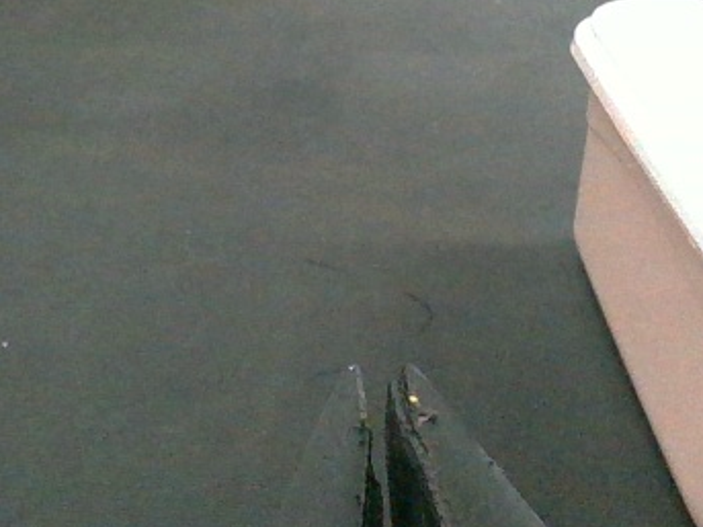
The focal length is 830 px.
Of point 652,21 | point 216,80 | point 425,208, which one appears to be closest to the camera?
point 652,21

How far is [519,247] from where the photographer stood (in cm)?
56.3

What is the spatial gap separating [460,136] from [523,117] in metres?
0.08

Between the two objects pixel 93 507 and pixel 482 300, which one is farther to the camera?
pixel 482 300

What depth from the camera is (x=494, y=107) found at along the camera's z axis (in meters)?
0.78

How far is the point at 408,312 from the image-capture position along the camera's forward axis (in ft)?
1.62

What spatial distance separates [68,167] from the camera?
24.88 inches

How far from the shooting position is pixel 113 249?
536 millimetres

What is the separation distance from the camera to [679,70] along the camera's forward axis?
0.41 meters

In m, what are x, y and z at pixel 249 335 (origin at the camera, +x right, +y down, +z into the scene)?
(-0.059, 0.040, 0.469)

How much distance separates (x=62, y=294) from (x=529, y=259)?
11.68 inches

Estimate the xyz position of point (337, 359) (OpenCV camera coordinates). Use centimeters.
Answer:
(-0.9, 5.2, 45.5)

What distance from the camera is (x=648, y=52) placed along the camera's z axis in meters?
0.42

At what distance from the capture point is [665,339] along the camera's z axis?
383 mm

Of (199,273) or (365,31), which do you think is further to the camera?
(365,31)

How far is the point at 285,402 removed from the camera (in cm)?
42.6

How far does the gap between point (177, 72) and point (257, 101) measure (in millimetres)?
110

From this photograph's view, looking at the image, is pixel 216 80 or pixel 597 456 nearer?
pixel 597 456

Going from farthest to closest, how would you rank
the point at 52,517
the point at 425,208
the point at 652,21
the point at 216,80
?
1. the point at 216,80
2. the point at 425,208
3. the point at 652,21
4. the point at 52,517

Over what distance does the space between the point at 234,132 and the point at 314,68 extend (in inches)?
6.95

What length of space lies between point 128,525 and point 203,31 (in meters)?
0.69

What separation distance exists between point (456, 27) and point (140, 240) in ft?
1.90

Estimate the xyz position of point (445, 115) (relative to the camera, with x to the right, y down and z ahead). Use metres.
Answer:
(0.085, -0.136, 0.755)
